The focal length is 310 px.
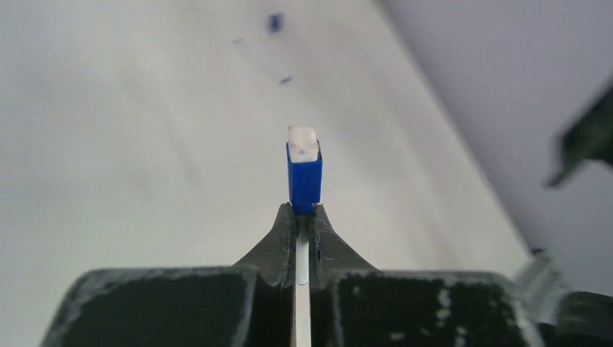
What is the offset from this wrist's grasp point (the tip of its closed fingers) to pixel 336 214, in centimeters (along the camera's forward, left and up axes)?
(22.2, -3.6, -3.0)

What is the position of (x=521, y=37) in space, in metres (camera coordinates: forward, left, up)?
(0.596, -0.414, 0.267)

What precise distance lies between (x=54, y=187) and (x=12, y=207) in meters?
0.026

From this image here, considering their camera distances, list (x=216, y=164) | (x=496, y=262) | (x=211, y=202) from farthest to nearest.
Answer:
(x=496, y=262) > (x=216, y=164) > (x=211, y=202)

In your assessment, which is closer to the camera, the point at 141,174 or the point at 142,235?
the point at 142,235

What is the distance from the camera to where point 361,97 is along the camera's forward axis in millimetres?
521

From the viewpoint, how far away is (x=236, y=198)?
310 millimetres

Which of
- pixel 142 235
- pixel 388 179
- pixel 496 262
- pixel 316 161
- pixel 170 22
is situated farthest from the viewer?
pixel 496 262

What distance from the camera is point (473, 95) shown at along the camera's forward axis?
677 millimetres

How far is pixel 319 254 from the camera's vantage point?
88 millimetres

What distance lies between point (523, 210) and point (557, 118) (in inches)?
7.51

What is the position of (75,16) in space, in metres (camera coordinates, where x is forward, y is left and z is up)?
(0.307, 0.232, 0.158)

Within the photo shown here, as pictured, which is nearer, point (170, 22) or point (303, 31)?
point (170, 22)

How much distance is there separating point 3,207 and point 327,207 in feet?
0.922

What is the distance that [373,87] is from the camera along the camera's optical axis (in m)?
0.558

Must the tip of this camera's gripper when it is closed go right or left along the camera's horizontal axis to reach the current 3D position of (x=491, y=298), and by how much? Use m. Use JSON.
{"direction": "right", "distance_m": 0.021}

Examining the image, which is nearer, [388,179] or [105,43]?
[105,43]

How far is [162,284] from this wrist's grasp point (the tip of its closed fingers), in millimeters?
117

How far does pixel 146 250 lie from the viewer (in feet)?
0.807

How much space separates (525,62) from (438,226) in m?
0.395

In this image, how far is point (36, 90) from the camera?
10.10 inches

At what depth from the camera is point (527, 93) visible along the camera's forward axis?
60.4 centimetres

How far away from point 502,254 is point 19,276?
62.7cm

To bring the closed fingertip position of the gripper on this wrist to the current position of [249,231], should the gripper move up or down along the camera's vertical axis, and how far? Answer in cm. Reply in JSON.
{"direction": "down", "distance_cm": 3.8}

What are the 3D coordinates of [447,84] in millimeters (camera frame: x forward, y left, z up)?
(714, -322, 209)

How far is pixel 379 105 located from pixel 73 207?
454mm

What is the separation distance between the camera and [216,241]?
280 mm
